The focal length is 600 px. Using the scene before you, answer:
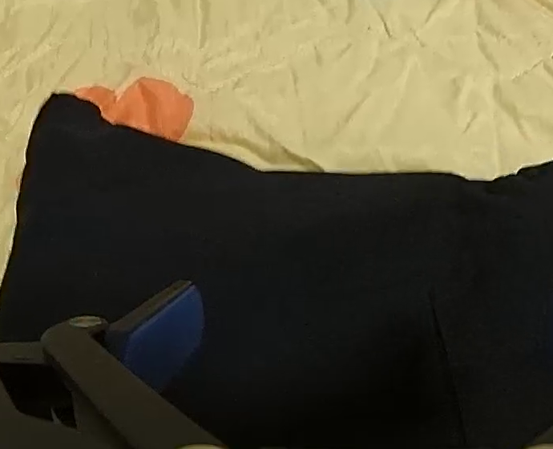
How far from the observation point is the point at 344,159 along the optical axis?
28.9 centimetres

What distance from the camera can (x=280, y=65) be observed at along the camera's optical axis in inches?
12.61

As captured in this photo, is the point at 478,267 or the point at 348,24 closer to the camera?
the point at 478,267

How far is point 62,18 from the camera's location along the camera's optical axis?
0.333 m

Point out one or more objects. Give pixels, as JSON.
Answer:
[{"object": "black pants", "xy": [330, 244]}]

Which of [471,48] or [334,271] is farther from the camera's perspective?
[471,48]

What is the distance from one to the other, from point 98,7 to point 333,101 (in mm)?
159

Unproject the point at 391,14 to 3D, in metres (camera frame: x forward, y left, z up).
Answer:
(0.344, -0.069, 0.128)

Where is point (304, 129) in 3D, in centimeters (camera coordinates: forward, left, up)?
(29.8, -1.4, 4.8)

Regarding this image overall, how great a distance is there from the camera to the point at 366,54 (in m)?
0.327

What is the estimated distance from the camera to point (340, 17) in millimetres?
341

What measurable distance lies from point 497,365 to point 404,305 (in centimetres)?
3.7

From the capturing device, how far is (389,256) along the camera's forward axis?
0.201 meters

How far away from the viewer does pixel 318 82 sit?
1.034 ft

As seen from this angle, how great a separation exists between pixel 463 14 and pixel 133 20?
0.205 metres

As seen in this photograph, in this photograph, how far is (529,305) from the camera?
0.196 metres

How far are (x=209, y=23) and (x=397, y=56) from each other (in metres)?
0.112

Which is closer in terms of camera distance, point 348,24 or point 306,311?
point 306,311
